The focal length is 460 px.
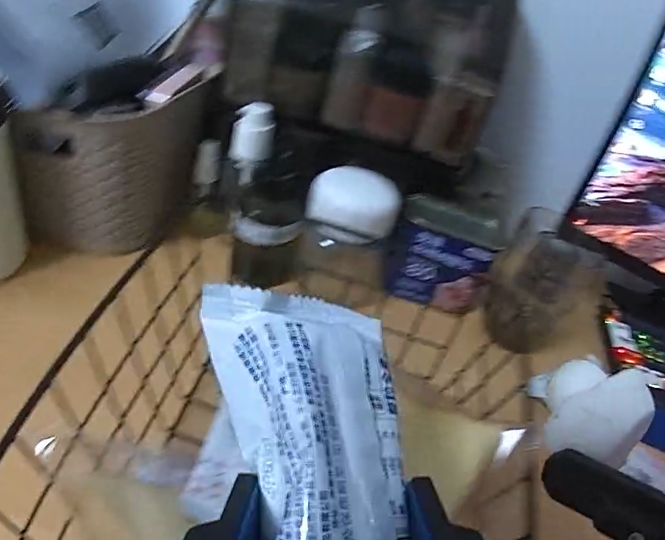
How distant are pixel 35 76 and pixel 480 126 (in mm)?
364

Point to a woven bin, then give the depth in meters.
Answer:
(109,177), 0.336 meters

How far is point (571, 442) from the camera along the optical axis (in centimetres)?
12.3

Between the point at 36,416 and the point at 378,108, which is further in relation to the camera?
the point at 378,108

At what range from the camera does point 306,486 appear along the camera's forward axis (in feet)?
0.327

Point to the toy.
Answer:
(597, 401)

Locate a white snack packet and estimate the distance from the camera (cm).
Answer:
(312,447), 10.4 cm

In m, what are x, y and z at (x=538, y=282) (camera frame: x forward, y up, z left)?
(0.365, -0.006, -0.174)

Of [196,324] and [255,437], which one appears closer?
[255,437]

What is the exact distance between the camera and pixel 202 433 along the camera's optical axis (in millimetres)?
285

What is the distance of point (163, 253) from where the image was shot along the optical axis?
416 millimetres

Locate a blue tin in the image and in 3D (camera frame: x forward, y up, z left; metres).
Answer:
(439,267), at (0.409, 0.004, -0.096)

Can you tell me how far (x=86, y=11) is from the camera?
350 millimetres

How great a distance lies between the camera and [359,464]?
10.7 centimetres

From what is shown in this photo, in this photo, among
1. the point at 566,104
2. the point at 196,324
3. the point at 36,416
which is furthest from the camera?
the point at 566,104

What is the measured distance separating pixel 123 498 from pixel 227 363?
98 mm

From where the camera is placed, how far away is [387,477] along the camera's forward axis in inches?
4.25

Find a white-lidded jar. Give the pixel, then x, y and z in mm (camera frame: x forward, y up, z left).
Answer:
[349, 215], at (350, 41, -12)

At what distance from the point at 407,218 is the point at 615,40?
14.18 inches

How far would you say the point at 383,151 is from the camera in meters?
0.422

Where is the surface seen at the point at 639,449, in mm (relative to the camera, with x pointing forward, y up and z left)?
(349, -157, -298)

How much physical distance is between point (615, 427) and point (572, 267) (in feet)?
0.859

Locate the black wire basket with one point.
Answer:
(53,378)
